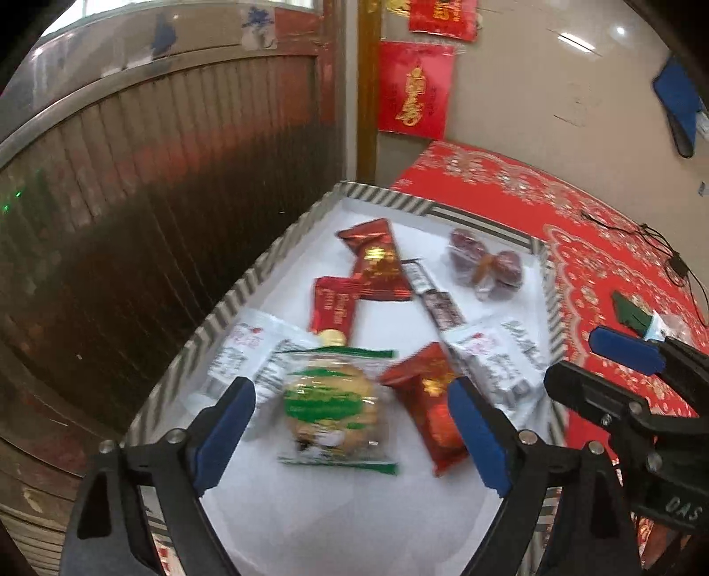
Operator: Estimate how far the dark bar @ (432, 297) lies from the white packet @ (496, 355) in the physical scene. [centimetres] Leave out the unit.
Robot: 6.9
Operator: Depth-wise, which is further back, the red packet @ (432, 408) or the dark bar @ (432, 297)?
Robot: dark bar
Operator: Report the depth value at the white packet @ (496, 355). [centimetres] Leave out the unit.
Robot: 14.8
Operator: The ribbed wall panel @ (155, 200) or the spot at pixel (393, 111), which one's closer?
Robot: ribbed wall panel @ (155, 200)
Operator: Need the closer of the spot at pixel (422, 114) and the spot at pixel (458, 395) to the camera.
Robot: spot at pixel (458, 395)
